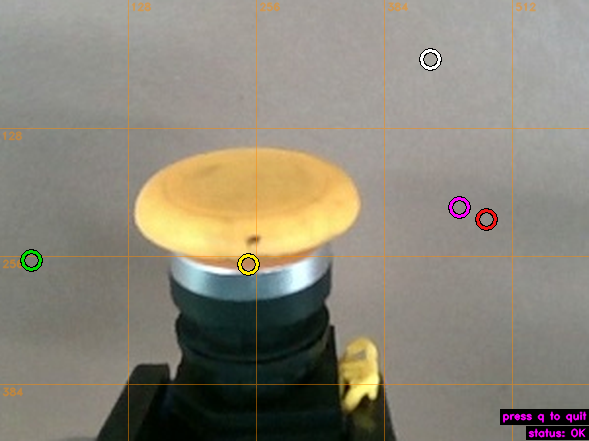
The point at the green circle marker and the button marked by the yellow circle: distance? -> around 16.7 cm
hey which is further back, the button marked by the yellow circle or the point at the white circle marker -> the point at the white circle marker
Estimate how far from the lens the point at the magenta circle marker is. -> around 25.8 cm
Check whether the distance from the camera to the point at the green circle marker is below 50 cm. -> yes
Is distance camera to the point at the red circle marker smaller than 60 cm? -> yes
